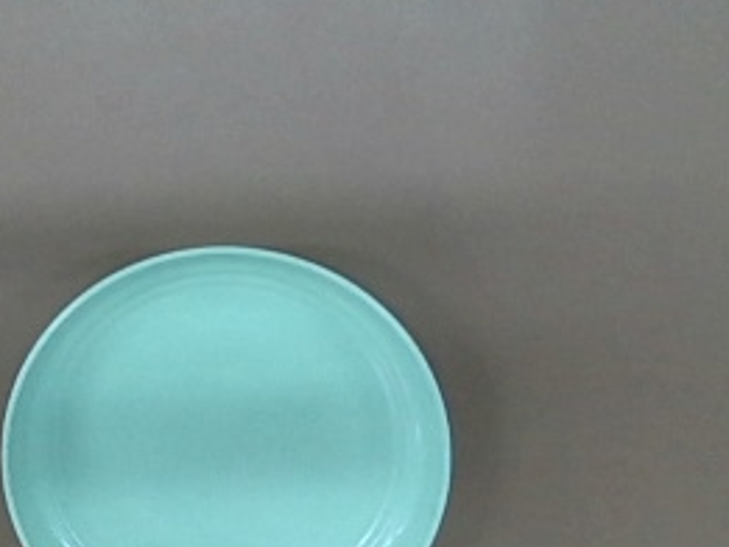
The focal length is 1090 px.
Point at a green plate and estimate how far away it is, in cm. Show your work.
Position in the image: (233, 439)
Edge pixels: (4, 459), (448, 459)
Size in the image = 448 − 4 = 444 px
Real size ≈ 19.6 cm
Depth = focal length × real size / size in the image = 1090 × 19.6 / 444 = 48.1 cm
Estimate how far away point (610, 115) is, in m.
0.468
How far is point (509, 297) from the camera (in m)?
0.485
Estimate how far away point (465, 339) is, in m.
0.489
